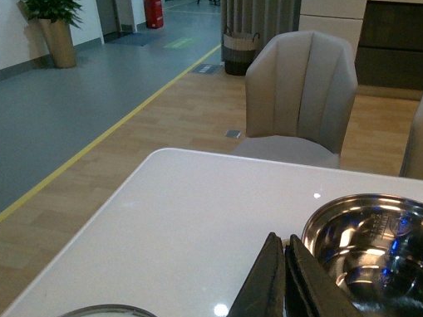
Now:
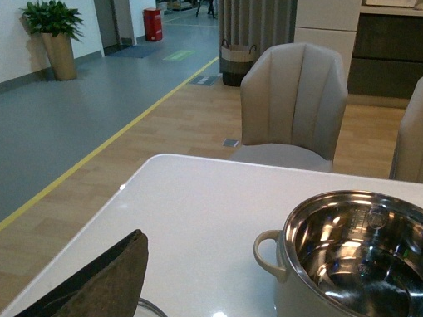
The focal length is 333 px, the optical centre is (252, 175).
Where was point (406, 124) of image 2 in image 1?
[421, 117]
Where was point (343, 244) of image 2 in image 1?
[364, 251]
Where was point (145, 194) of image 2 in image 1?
[147, 192]
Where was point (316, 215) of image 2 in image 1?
[336, 220]
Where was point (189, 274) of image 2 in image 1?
[196, 281]
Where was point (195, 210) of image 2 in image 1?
[201, 210]
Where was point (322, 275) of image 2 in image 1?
[340, 285]
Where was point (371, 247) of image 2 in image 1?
[397, 257]
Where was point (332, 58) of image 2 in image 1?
[341, 47]
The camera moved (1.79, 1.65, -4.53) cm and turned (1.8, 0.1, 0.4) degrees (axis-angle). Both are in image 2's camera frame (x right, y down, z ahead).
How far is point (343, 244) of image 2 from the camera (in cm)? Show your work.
Same point in image 1: (364, 251)
Lens distortion: small
With the camera's turn undone = (364, 251) rotated by (-1.8, -0.1, -0.4) degrees = (365, 261)
Parallax in x = 365 − 343 = 22 px
Pixels from centre = 365 − 252 = 113 px
Depth = (focal length × move right − pixels from centre × move ahead) / parallax = (333 × 1.79 − 113 × (-4.53)) / 22 = (596.07 − (-511.89)) / 22 = 1107.96 / 22 = 50.4 cm
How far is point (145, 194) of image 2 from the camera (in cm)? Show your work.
Same point in image 1: (147, 192)
Lens distortion: small
With the camera's turn undone = (147, 192) rotated by (-1.8, -0.1, -0.4) degrees = (146, 203)
Parallax in y = 203 − 194 = 9 px, too small to triangulate
Estimated depth ≈ 75.3 cm
